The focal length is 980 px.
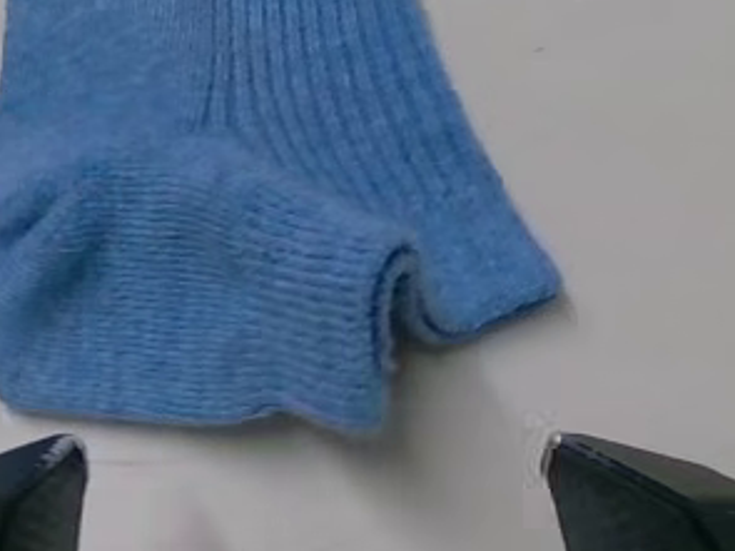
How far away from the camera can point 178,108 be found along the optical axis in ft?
0.52

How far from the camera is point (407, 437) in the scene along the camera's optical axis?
134 millimetres

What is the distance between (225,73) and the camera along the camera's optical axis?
161 mm

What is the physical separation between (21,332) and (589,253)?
8.4 centimetres

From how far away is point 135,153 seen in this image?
14.4cm

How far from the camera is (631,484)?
8.7cm

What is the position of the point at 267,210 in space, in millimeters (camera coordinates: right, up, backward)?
(-13, 8, -130)

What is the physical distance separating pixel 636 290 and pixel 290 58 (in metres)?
0.07

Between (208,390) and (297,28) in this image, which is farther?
(297,28)

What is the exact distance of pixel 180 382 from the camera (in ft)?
0.44

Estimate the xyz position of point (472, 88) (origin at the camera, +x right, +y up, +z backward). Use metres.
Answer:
(0.016, 0.029, -0.162)

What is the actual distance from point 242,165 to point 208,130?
0.02 meters

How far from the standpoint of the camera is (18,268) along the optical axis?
0.459 ft

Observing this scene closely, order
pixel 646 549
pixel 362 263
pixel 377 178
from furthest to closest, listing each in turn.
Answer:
pixel 377 178, pixel 362 263, pixel 646 549

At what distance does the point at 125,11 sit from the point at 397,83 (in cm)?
5.1

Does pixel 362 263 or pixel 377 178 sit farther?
pixel 377 178

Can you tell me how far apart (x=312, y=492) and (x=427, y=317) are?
29mm

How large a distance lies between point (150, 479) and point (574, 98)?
0.09m

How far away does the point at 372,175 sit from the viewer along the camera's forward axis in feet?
0.49

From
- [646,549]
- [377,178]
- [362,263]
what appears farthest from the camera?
[377,178]

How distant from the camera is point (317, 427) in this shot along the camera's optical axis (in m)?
0.14

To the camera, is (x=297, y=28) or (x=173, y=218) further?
(x=297, y=28)

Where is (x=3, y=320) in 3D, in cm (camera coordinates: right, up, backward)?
(-5.4, -0.7, -14.0)
